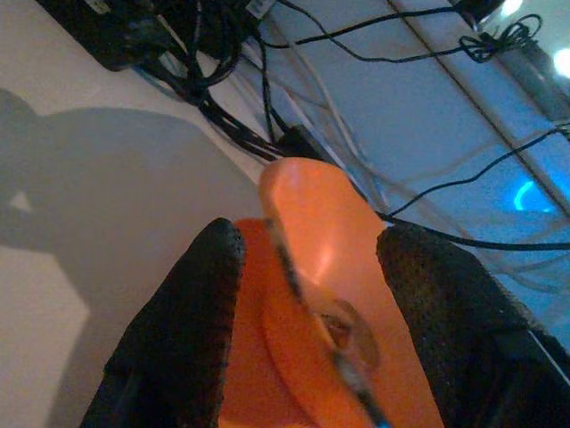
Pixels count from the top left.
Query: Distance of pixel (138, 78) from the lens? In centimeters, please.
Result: approximately 26.4 cm
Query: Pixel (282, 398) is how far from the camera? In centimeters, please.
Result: approximately 15.2 cm
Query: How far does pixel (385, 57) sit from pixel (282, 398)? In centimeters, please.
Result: approximately 40.9 cm
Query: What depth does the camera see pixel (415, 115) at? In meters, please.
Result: approximately 0.432 m
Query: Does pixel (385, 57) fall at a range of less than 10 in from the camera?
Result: no
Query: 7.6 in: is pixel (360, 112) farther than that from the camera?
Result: yes
